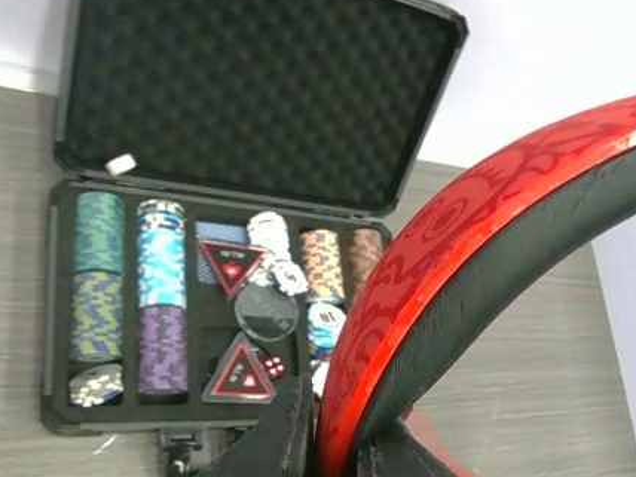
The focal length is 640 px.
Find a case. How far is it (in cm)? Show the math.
Pixel: (256, 73)
Edges: (58, 182), (377, 218)
Span in pixels = √((377 - 58)² + (218 - 182)²) = 321 px
Physical span ≈ 31.0 cm
Depth = focal length · physical span / span in pixels = 640 · 31.0 / 321 = 61.8 cm
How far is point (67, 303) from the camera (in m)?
0.503
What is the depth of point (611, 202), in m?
0.095
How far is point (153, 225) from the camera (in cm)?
54.5
